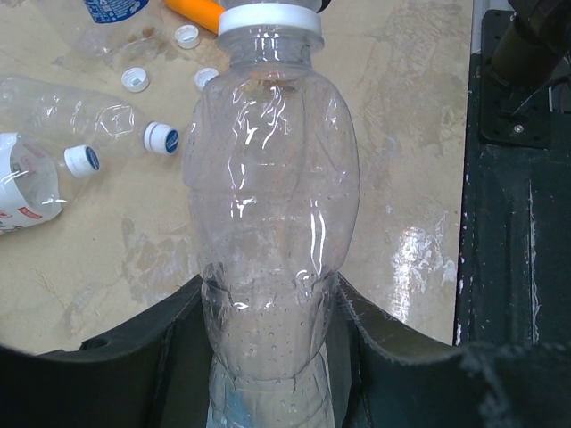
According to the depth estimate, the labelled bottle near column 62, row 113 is 350 mm from the camera.
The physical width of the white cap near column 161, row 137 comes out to 32 mm.
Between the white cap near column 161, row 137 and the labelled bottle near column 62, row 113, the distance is 107 mm.
